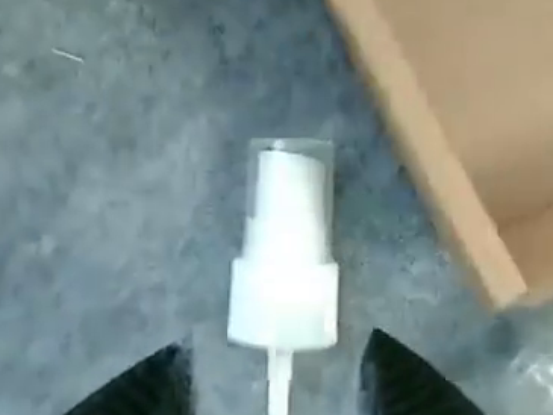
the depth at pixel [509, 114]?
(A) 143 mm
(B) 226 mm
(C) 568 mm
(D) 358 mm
(A)
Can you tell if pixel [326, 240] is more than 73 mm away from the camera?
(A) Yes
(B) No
(A)
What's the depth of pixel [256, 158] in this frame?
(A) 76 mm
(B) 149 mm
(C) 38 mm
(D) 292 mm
(B)
